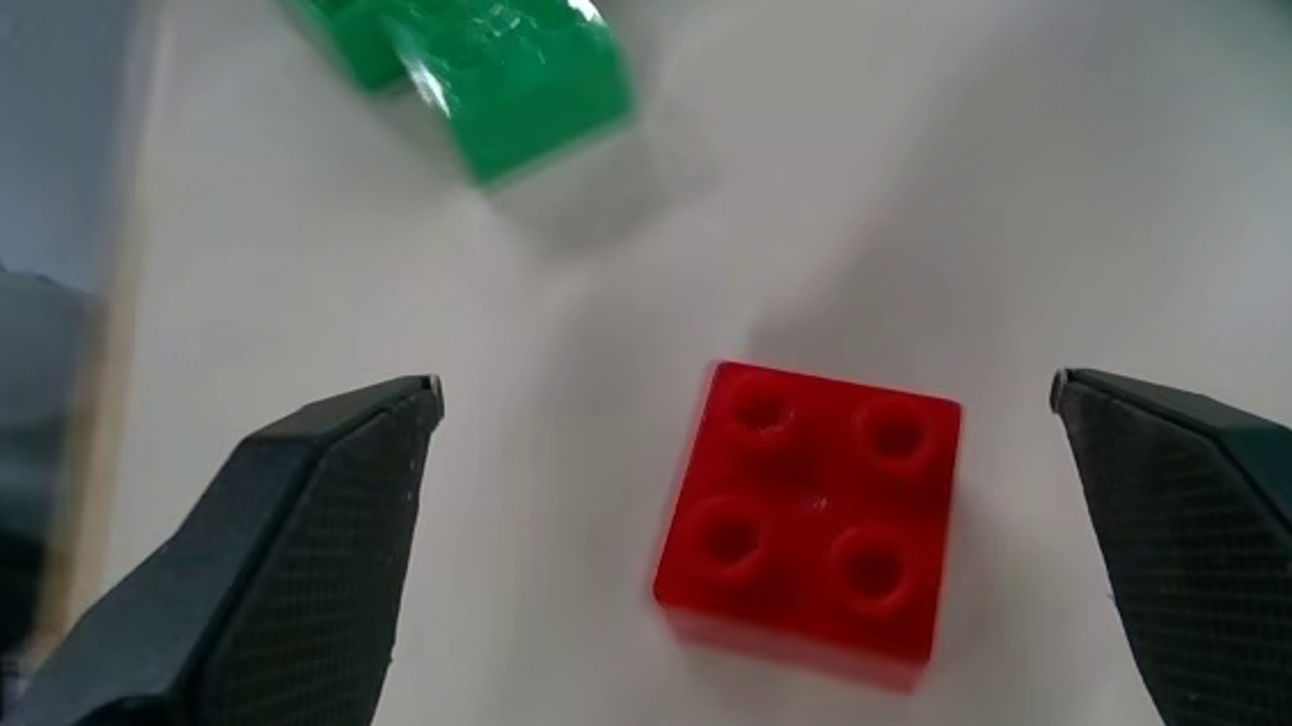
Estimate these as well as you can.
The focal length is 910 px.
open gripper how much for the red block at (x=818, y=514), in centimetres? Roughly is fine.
roughly 3 cm
